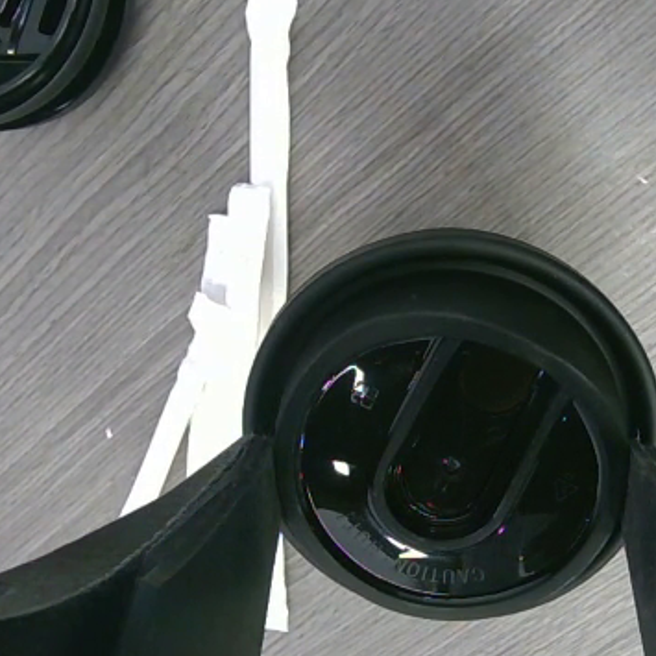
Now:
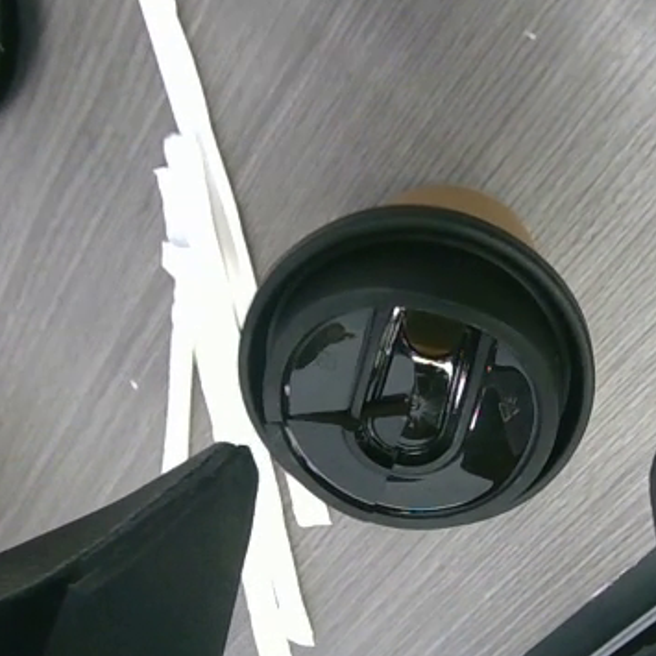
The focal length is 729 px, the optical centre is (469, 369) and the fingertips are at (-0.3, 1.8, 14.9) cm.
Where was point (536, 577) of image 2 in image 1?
out of view
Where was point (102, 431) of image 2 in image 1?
[53, 476]
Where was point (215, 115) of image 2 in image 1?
[294, 175]
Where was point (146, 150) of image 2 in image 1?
[206, 193]
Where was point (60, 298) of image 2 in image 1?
[54, 321]
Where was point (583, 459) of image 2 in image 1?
[579, 614]
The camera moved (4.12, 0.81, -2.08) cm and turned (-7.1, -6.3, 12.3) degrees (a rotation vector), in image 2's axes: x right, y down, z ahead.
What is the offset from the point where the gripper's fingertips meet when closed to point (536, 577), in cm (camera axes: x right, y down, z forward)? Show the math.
In image 1: out of view, so can't triangulate
Estimated depth ≈ 32.9 cm
Right of the camera = (x - centre x) · depth / focal length = (536 - 469) · 32.9 / 729 = 3.0 cm
Down from the camera = (y - centre y) · depth / focal length = (577 - 369) · 32.9 / 729 = 9.4 cm
Offset = (right, down, depth) - fingertips = (3.0, 9.4, 32.9) - (-0.3, 1.8, 14.9) = (3.3, 7.6, 18.0) cm
Is that point where the fingertips would close? no
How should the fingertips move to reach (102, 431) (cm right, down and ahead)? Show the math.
In image 1: (53, 476)
Lens distortion: small
Corrected for the turn = (53, 476) rotated by (7.1, 6.3, -12.3) degrees = (179, 454)
Shift in x = 179 - 102 = 77 px
Pixels from centre = 179 - 469 = -290 px
Depth = (focal length · move right - pixels from centre · move ahead) / shift = (729 · 4.12 - (-290) · (-2.08)) / 77 = (3003.48 - 603.2) / 77 = 2400.28 / 77 = 31.2 cm
Right of the camera ≈ -15.9 cm
Down from the camera ≈ 2.7 cm
Offset = (right, down, depth) - fingertips = (-15.9, 2.7, 31.2) - (-0.3, 1.8, 14.9) = (-15.6, 0.9, 16.3) cm
Is that point where the fingertips would close? no
